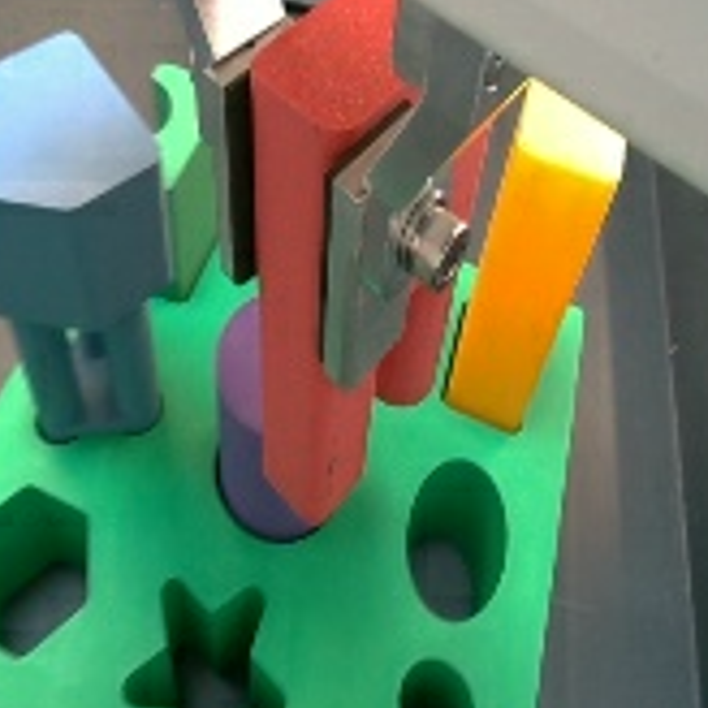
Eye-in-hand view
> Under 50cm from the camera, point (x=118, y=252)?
yes
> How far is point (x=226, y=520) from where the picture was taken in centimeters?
Somewhere near 25.5cm.
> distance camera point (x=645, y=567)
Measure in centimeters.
About 32.9cm.
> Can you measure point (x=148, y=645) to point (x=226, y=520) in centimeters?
roughly 4.7cm
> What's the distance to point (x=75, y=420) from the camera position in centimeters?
Roughly 25.9cm from the viewpoint.
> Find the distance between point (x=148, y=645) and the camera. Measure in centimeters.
22.7cm from the camera.
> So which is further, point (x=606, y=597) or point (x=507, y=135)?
Point (x=507, y=135) is further.
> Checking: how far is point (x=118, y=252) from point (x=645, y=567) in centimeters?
roughly 26.3cm
